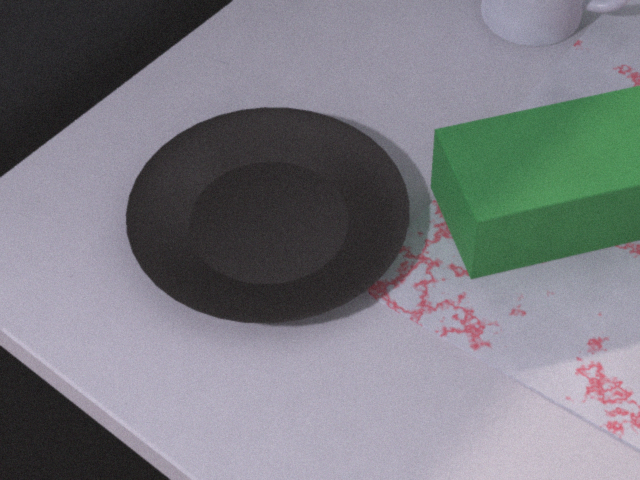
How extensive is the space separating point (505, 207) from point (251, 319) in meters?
0.177

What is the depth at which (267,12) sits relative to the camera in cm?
107.7

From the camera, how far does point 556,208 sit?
0.867m

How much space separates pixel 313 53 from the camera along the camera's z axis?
1.046 meters

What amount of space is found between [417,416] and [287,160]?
226mm

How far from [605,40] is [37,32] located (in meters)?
0.430

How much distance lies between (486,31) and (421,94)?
0.087m

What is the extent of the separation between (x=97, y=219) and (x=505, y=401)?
0.310 metres

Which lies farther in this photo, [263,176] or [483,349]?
[263,176]

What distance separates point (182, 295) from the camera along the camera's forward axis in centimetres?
87.7

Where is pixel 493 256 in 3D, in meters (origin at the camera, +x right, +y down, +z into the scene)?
(0.114, 0.011, 0.888)

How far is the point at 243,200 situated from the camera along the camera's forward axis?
94.4 centimetres

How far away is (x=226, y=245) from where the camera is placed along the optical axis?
919 mm

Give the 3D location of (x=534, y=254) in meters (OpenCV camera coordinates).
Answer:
(0.142, 0.010, 0.899)

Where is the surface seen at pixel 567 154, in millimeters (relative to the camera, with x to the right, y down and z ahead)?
(163, -56, 890)

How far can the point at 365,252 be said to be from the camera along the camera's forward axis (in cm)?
90.3

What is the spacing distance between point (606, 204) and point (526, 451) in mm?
173

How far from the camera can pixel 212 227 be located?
3.047ft

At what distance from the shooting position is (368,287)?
0.877 meters
